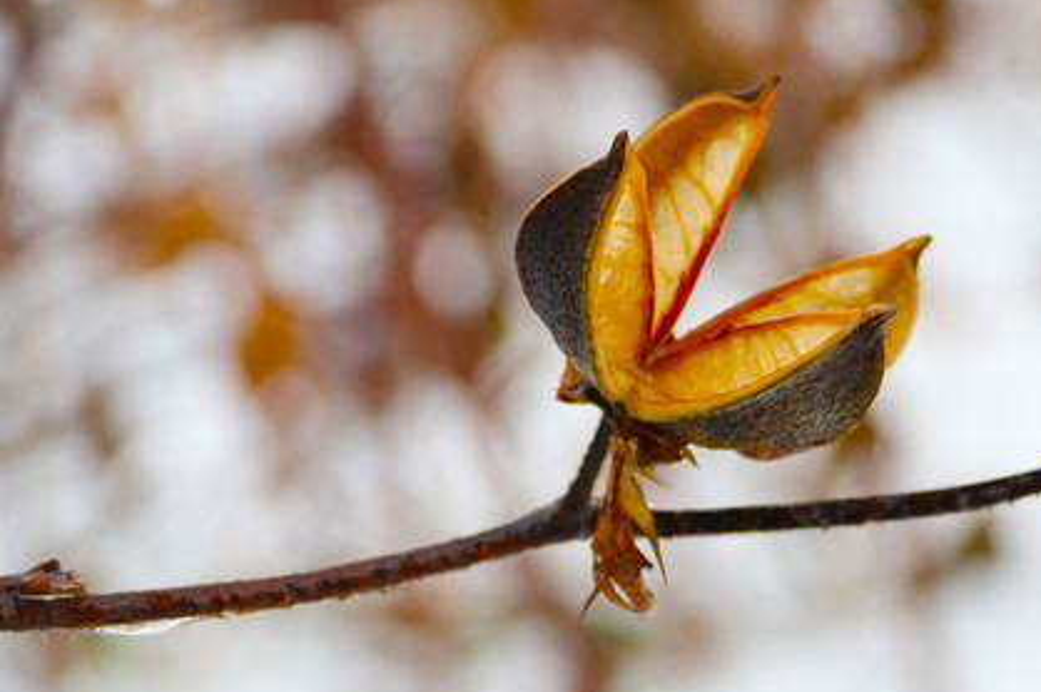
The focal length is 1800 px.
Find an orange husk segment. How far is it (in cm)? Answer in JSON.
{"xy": [696, 187], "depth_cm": 10.5}
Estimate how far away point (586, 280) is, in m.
0.097
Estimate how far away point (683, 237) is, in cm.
10.6
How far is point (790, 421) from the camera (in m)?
0.097
